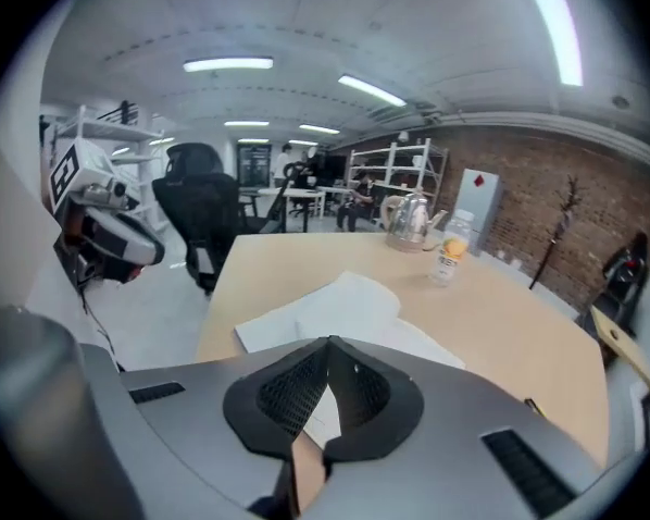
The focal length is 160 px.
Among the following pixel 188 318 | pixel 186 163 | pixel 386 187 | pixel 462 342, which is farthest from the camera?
pixel 386 187

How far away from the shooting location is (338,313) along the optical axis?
0.271 meters

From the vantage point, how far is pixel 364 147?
14.450 feet

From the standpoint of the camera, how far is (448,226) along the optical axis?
34.4 cm

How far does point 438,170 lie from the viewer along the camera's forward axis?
263.1 cm

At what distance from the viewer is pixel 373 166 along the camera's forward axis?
3.815m

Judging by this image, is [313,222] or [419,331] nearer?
[419,331]

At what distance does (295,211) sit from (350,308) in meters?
4.159

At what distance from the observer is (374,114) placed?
301.0cm

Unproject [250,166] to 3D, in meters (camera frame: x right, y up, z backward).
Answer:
(-2.427, 3.013, -4.652)

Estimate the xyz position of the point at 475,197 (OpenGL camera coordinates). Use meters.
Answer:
(2.101, 0.875, -1.712)

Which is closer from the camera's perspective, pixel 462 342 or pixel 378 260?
pixel 462 342

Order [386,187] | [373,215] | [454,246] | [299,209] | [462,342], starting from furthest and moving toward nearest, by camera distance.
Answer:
[299,209] > [386,187] > [373,215] > [454,246] > [462,342]

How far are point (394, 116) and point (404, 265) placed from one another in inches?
164.56

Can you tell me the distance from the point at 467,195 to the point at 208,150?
289.3cm

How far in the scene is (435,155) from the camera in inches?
100.07

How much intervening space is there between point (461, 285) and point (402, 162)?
3.892m

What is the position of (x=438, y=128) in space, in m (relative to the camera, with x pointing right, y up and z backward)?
(2.336, 2.716, -2.413)

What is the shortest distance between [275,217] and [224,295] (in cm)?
149.4

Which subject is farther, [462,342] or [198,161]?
[198,161]

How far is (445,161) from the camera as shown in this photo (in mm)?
2471

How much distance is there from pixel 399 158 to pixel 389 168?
425mm

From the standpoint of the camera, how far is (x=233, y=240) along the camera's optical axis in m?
0.770
